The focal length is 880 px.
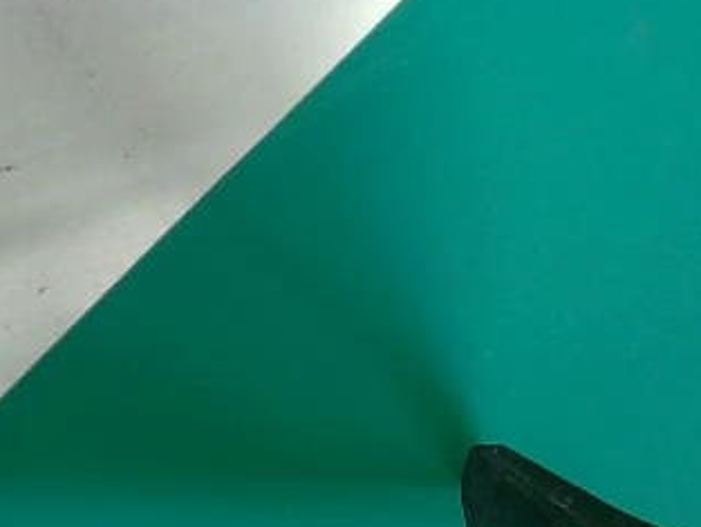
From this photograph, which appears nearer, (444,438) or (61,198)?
(61,198)

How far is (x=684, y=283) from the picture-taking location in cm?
15.7

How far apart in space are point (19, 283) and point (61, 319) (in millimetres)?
14

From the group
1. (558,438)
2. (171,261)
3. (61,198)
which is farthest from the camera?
(558,438)

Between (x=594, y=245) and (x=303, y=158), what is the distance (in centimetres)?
5.1

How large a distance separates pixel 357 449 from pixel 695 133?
2.98 inches

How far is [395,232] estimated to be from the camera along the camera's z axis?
14.2cm

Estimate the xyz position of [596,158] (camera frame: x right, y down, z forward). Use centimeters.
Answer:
(3.9, -1.6, 14.9)

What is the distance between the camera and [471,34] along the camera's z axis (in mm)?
140

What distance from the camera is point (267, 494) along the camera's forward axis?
0.147 metres

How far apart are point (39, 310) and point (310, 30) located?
0.182 ft

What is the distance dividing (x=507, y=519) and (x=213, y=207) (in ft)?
0.207

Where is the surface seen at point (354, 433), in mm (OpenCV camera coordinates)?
(1, 29, 148)

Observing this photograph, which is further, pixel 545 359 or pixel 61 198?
pixel 545 359

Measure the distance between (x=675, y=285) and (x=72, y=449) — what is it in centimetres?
10.5

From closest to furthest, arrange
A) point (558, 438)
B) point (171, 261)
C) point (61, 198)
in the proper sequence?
1. point (61, 198)
2. point (171, 261)
3. point (558, 438)

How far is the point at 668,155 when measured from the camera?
6.00 inches

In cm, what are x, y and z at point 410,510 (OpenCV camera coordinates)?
(1.1, 4.4, 15.3)

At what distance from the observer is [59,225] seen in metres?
0.116

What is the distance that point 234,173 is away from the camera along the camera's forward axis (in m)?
0.134

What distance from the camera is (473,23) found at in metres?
0.140

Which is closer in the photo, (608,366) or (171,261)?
(171,261)

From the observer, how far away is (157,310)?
0.136 m
